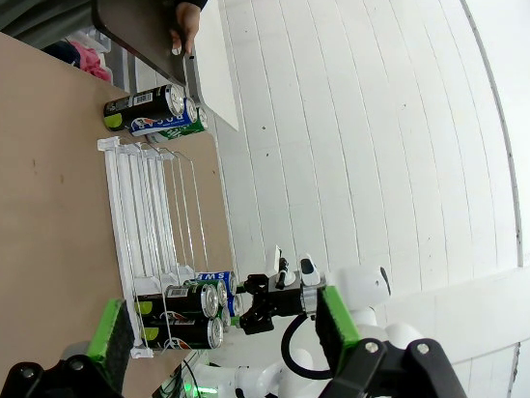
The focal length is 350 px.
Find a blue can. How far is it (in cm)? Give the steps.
Position in the image: (141, 127)
Opposite edges: (133, 134), (195, 107)
Size in the image = sqrt((195 - 133)**2 + (134 - 107)**2) = 68 px
Actual size ~ 13.2 cm
Depth = focal length * actual size / size in the image = 350 * 13.2 / 68 = 67.9 cm
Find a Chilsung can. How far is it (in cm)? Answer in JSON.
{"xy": [194, 300], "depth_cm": 53.0}
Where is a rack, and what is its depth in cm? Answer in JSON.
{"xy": [152, 180], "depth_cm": 71.5}
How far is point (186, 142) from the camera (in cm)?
96.3
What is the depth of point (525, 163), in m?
1.717
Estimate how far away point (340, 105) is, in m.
2.058
